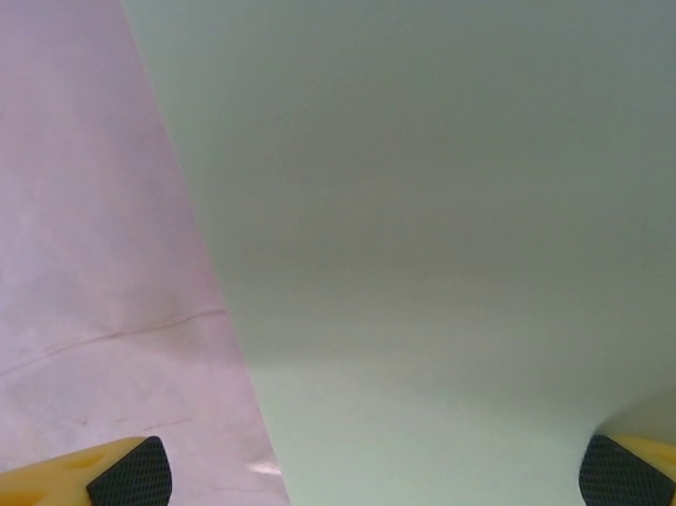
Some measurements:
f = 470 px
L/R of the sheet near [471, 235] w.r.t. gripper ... right
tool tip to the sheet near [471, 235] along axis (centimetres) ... 0.8
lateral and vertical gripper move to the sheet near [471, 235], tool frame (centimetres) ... right 1.6, up 4.5
